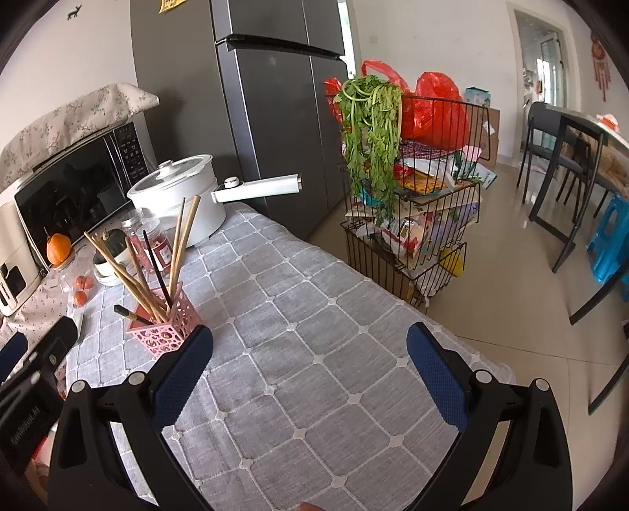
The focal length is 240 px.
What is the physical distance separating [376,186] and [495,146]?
88.75 inches

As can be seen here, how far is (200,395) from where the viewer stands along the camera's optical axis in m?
0.257

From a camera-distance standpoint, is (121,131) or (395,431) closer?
(395,431)

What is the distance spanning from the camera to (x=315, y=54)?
0.731 m

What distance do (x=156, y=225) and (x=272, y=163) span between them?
16.09 inches

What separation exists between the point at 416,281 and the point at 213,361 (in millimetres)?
468

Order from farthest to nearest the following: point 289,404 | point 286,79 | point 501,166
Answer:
point 501,166 → point 286,79 → point 289,404

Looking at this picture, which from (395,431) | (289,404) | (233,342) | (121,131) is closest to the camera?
(395,431)

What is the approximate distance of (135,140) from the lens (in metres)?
0.531

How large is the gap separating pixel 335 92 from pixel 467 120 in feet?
0.971

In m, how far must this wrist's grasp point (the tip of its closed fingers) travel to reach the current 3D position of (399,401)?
0.179

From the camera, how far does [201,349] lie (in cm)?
9.2

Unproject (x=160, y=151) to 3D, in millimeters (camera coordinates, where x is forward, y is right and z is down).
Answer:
(793, -623, -453)

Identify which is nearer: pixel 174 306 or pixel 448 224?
pixel 174 306

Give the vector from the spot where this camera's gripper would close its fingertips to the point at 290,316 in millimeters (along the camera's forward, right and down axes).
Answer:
(220, -31, 47)

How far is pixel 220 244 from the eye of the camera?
52.6 centimetres

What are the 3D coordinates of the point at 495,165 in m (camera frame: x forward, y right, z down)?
(1.779, 1.879, -0.956)

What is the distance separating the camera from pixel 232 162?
0.672 m

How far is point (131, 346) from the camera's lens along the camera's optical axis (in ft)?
1.052

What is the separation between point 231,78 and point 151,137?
55.3cm

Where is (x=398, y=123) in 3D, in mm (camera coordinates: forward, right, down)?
(326, 141, -219)

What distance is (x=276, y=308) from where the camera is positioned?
1.195ft

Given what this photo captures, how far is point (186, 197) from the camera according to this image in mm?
457

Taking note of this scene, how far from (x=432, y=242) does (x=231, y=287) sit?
1.412 feet

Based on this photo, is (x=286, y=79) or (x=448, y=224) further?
(x=286, y=79)

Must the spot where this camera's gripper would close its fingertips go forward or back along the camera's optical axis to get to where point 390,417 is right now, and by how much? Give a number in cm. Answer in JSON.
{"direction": "forward", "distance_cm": 8.0}

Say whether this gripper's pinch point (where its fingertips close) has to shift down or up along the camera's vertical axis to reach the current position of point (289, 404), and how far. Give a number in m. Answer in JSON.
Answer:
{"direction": "down", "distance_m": 0.129}
